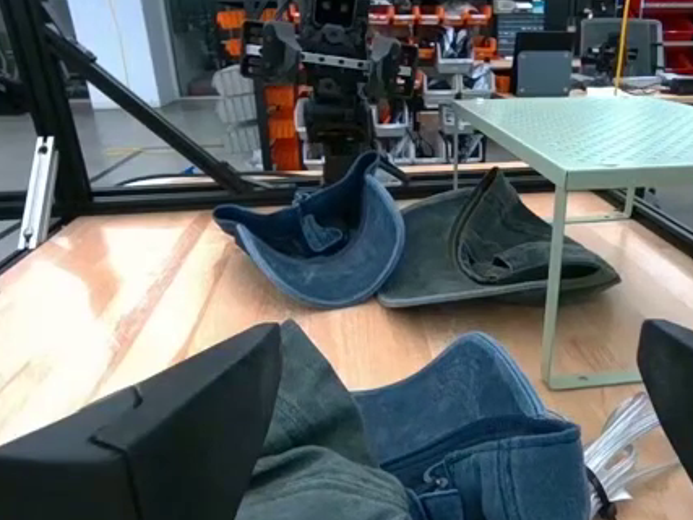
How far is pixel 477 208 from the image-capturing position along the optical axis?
54.1 cm

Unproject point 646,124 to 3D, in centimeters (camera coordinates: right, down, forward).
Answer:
(25.0, -11.3, 40.5)

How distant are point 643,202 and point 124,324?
2.024ft

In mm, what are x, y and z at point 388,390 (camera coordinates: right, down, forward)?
(30, 89, 356)

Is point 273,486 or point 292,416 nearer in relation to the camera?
point 273,486

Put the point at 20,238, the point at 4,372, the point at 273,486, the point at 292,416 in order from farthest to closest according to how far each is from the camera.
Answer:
1. the point at 20,238
2. the point at 4,372
3. the point at 292,416
4. the point at 273,486

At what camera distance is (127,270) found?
1.931 ft

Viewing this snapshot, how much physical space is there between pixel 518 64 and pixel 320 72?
6.732ft

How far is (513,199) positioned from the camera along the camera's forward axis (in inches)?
21.85

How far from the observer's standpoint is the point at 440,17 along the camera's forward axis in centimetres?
224.4

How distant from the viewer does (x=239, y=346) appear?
9.2cm

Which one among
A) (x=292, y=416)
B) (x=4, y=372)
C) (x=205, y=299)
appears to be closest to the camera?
(x=292, y=416)

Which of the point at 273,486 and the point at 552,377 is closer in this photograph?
the point at 273,486

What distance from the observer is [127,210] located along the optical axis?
2.535 feet

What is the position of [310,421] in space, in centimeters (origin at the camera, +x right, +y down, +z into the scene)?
(-1.7, 8.2, 27.1)

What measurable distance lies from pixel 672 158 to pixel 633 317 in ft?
0.571

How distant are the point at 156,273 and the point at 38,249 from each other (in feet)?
0.623

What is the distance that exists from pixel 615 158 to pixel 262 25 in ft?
1.272

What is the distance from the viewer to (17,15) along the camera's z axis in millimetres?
655

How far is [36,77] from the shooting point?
0.684m

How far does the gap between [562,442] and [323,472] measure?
10.5cm

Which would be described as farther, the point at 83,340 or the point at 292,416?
the point at 83,340

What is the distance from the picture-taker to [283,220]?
55.7cm
